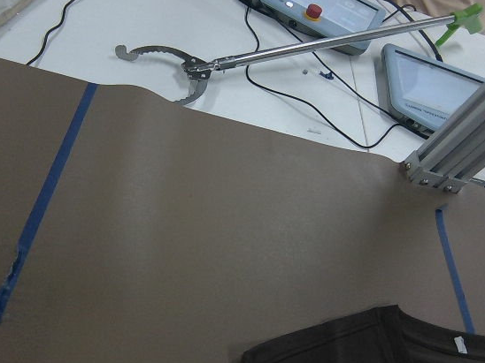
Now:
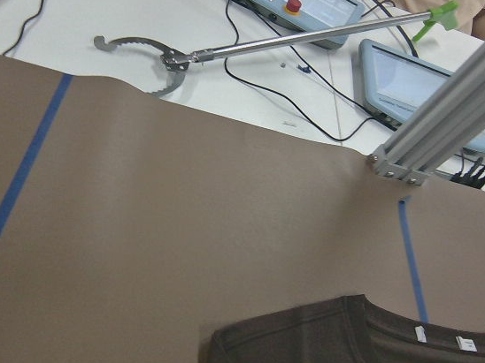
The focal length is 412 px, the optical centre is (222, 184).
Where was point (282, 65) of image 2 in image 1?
[304, 72]
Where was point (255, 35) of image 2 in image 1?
[276, 42]
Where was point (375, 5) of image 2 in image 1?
[396, 10]
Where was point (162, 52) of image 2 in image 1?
[183, 60]
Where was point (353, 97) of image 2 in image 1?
[378, 103]
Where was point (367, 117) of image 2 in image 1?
[394, 123]
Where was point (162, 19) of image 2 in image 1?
[182, 28]
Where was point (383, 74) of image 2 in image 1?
[408, 79]
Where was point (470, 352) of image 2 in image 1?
out of view
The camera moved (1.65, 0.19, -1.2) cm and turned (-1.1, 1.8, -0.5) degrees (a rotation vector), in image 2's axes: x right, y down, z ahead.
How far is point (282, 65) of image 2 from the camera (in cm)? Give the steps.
In image 1: (304, 72)
Lens distortion: small
With the camera's turn undone = (304, 72) rotated by (1.1, -1.8, 0.5) degrees = (292, 65)
Shift in x = 292 − 282 = 10 px
Pixels from centre = 292 − 222 = 70 px
Depth = (focal length × move right − pixels from centre × move ahead) / shift = (412 × 1.65 − 70 × (-1.2)) / 10 = (679.8 − (-84)) / 10 = 763.8 / 10 = 76.4 cm
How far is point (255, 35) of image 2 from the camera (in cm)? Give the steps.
In image 1: (276, 42)
Lens distortion: small
With the camera's turn undone = (276, 42) rotated by (1.1, -1.8, 0.5) degrees = (264, 34)
Shift in x = 264 − 255 = 9 px, too small to triangulate
Depth by eye ≈ 78.9 cm
